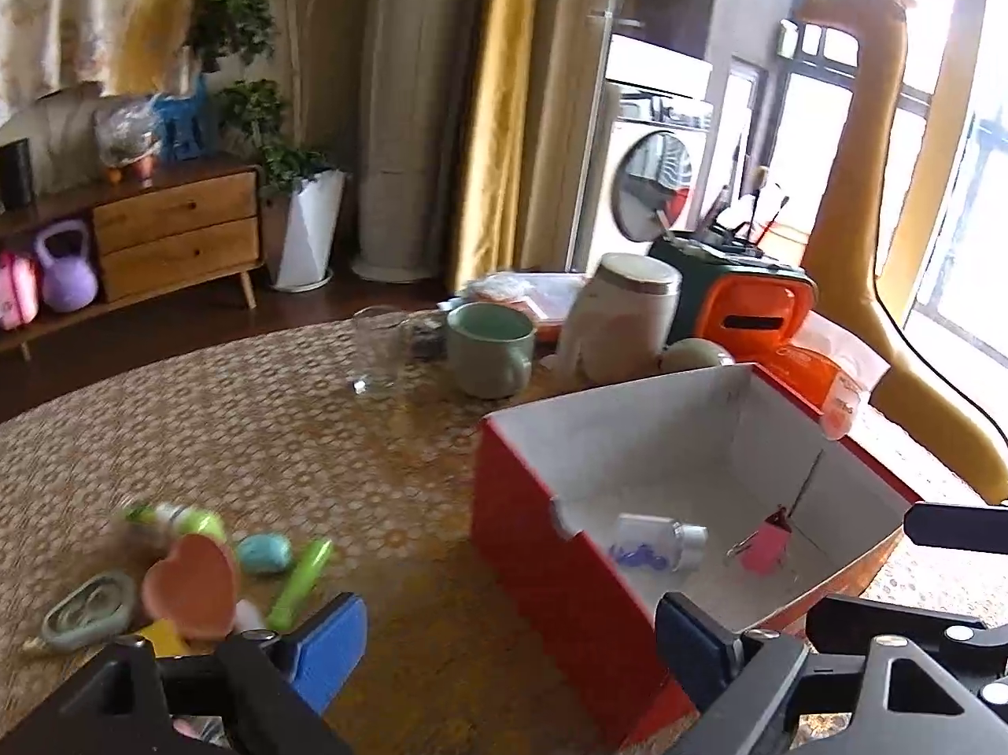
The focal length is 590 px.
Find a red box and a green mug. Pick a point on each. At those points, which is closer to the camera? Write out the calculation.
Red box: pixel (558, 583), depth ≈ 34.2 cm
Green mug: pixel (491, 351), depth ≈ 54.3 cm
Compare the depths: 34.2 < 54.3
Answer: red box
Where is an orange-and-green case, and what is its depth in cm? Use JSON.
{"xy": [751, 300], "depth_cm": 63.0}
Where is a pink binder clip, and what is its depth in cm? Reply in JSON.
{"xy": [766, 548], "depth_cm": 42.5}
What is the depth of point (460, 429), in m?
0.553
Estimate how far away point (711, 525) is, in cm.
48.0
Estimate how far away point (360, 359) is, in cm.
62.6
